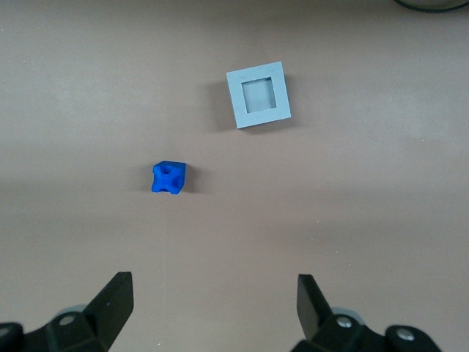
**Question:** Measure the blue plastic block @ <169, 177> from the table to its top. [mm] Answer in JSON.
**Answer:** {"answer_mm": 93}

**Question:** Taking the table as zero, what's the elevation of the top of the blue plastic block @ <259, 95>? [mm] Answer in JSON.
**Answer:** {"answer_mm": 80}

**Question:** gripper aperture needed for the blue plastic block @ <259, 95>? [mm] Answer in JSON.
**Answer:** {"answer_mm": 89}

